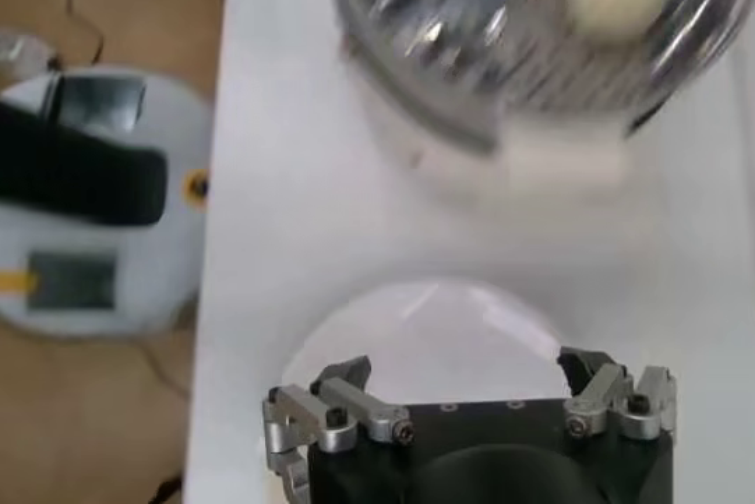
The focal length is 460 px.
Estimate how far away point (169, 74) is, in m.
1.244
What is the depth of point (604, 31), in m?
0.355
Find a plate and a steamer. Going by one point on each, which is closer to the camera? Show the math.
Plate: pixel (424, 332), depth ≈ 45.3 cm
Steamer: pixel (535, 60), depth ≈ 36.0 cm
Comparison: 36.0 < 45.3
Answer: steamer
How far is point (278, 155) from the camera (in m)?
0.478
